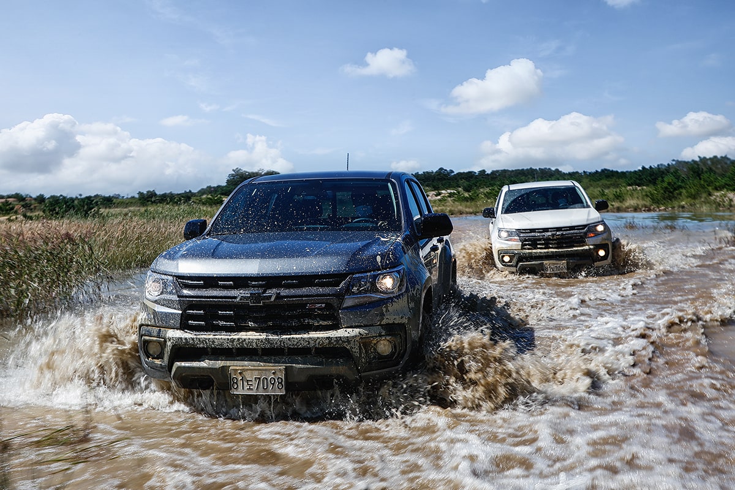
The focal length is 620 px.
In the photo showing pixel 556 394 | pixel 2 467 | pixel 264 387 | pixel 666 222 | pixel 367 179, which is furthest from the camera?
pixel 666 222

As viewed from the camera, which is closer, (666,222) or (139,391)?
(139,391)

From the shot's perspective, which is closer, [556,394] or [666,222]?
[556,394]

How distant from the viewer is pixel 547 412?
413 centimetres

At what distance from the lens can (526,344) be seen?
619cm

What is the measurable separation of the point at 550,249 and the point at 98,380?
7.42 m

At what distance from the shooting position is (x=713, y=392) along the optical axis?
4.49 meters

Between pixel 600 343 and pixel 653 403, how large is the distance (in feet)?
5.64

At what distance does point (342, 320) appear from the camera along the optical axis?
146 inches

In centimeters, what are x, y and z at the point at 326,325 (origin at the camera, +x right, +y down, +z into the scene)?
(-24, 48, 374)

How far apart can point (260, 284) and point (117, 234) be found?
8714 millimetres

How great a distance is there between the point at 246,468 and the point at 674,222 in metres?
21.6

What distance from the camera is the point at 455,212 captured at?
123 feet

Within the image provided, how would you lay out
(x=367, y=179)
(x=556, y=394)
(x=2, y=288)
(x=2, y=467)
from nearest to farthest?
(x=2, y=467) < (x=556, y=394) < (x=367, y=179) < (x=2, y=288)

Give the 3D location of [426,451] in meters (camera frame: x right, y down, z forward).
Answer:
(0.34, 1.18, 3.56)

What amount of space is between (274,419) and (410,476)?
1261 mm

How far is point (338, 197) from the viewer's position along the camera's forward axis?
5.11 metres

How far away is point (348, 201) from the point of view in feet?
16.5

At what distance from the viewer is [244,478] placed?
3.30 m

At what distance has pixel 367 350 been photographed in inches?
148

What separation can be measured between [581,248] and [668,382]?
18.0 ft

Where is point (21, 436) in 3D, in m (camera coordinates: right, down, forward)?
(-2.21, 1.22, 3.98)

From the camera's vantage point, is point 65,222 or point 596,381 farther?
point 65,222
